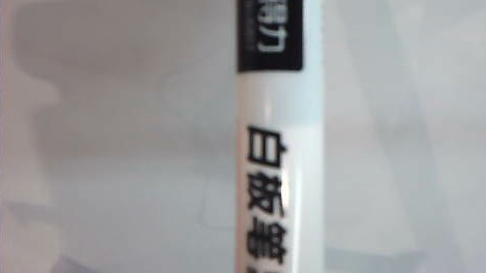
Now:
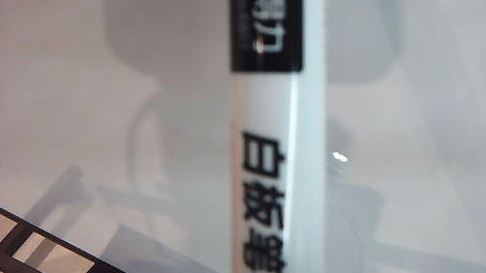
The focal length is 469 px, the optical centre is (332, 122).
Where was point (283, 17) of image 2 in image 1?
moved
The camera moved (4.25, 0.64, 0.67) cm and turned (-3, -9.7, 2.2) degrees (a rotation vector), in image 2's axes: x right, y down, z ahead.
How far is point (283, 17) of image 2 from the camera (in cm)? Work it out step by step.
Match in image 1: it moved, so can't triangulate
Depth ≈ 7.2 cm
